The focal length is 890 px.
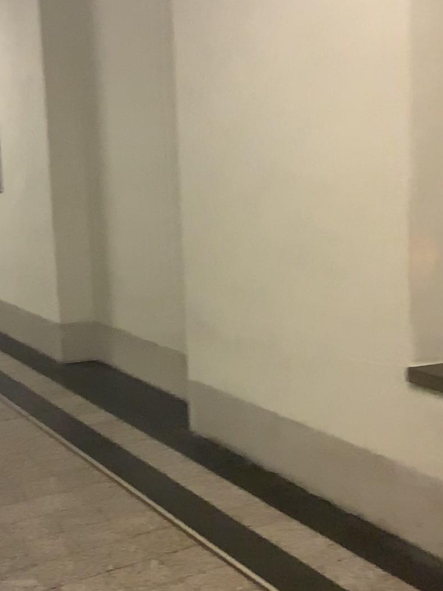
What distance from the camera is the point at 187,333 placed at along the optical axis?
190 inches

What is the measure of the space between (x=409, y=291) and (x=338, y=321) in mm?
446

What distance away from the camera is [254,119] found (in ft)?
13.3

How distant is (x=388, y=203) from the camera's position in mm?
3366

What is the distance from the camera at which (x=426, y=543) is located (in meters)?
3.42

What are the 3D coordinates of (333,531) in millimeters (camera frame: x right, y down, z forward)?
(436, 921, 3592)

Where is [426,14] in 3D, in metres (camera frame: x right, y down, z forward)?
(0.73, -1.01, 3.21)

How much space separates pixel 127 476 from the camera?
13.8ft

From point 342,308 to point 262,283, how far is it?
1.82 ft

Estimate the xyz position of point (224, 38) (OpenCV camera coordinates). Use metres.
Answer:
(0.02, -1.21, 4.15)

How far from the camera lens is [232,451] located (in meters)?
4.50

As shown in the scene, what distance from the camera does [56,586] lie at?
3187mm

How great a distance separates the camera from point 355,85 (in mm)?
3459

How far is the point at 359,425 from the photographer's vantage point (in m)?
3.70
